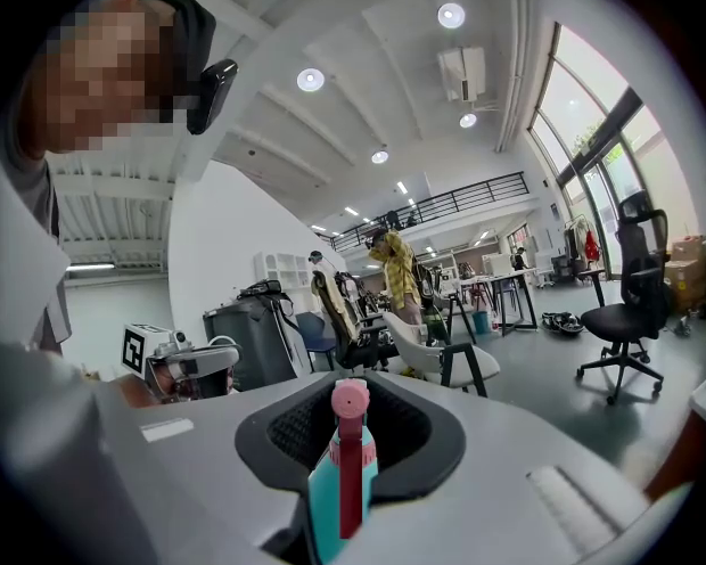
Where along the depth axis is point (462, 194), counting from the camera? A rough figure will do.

4.9 metres

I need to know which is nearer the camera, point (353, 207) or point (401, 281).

point (401, 281)

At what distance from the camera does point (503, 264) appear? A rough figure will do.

1.7 metres

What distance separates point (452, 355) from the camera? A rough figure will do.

0.6 metres

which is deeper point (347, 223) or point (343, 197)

point (347, 223)

